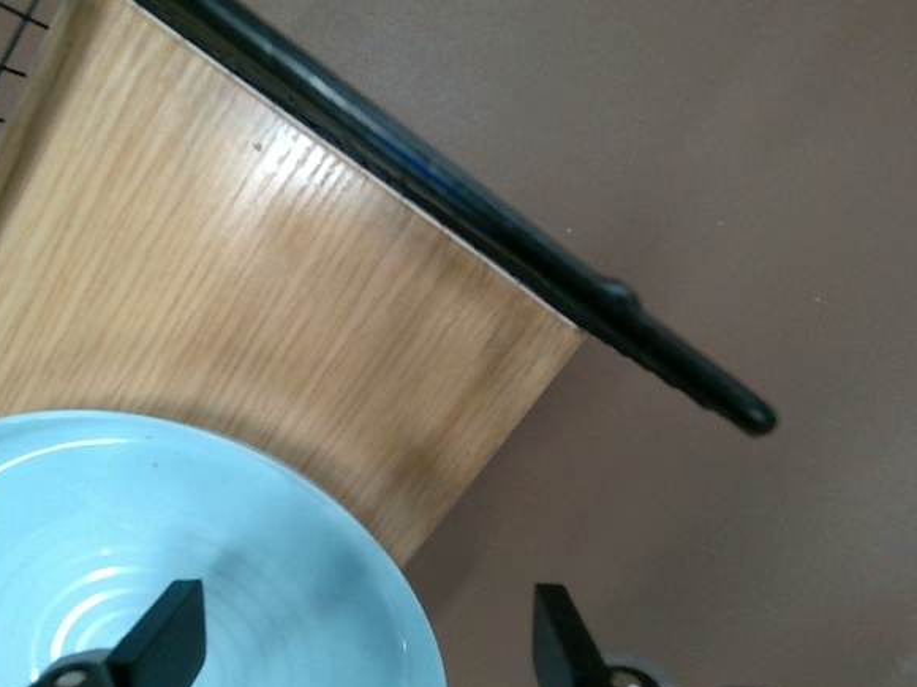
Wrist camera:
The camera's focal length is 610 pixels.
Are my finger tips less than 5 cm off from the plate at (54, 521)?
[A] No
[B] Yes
A
